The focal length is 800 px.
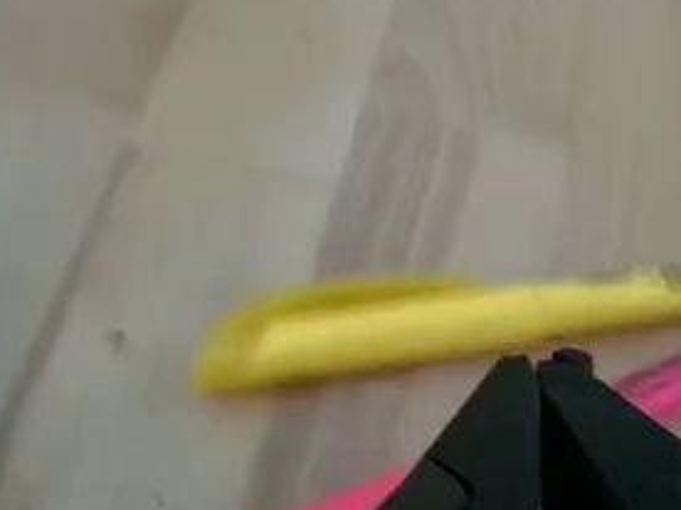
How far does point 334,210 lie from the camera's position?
17.2 cm

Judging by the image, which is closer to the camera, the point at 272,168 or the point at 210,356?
the point at 210,356

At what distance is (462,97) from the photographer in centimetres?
18.4

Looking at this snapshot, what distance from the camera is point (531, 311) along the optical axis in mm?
151

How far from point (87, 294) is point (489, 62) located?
0.339 ft

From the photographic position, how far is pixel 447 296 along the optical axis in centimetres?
15.4

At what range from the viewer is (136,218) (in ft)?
0.57

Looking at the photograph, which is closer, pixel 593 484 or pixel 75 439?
pixel 593 484

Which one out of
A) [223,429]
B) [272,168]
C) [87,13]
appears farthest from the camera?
[87,13]

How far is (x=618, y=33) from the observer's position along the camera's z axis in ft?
0.62

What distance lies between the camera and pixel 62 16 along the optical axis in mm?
203

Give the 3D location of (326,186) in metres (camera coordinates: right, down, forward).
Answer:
(-0.002, -0.015, 0.175)

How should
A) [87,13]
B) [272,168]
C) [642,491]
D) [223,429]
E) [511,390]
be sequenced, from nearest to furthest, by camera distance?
[642,491]
[511,390]
[223,429]
[272,168]
[87,13]

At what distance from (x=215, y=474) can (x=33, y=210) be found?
0.231 ft

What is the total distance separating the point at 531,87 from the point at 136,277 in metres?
0.10

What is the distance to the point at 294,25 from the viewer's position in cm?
19.7

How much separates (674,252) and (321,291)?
7.4 centimetres

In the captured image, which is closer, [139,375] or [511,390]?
[511,390]

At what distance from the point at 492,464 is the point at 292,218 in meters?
0.10

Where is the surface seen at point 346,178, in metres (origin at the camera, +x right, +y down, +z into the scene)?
(0.002, -0.017, 0.176)

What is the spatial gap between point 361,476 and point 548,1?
4.94 inches

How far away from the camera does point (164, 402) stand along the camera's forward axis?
0.16 m

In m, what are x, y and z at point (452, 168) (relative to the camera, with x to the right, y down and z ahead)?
(0.025, -0.019, 0.175)
